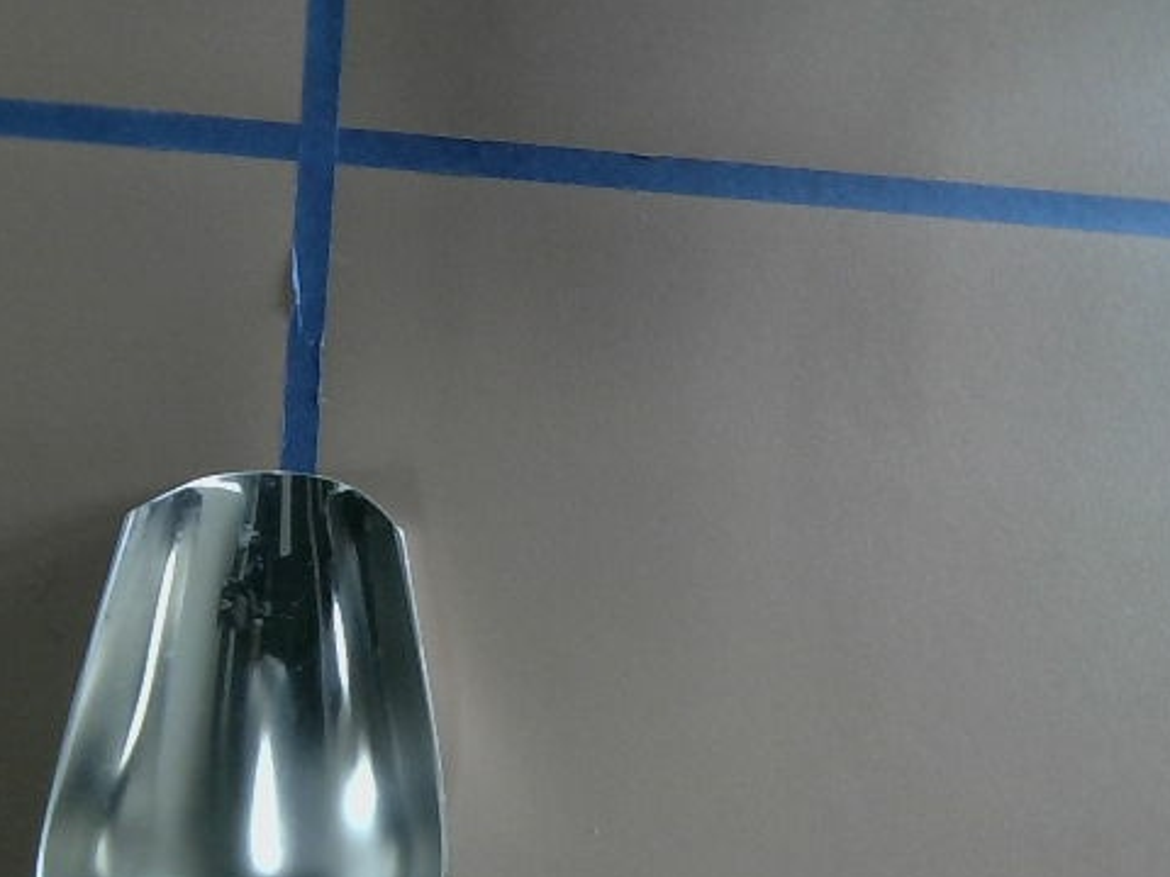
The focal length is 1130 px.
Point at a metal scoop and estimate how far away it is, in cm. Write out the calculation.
Pixel: (242, 846)
Opposite edges: (62, 753), (443, 841)
Span in the image = sqrt((443 - 62)^2 + (841 - 753)^2) = 391 px
Actual span: about 9.6 cm
Distance from the camera = focal length * actual span / span in the image = 1130 * 9.6 / 391 = 27.7 cm
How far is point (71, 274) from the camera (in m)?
0.302
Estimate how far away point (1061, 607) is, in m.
0.327
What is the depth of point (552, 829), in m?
0.321
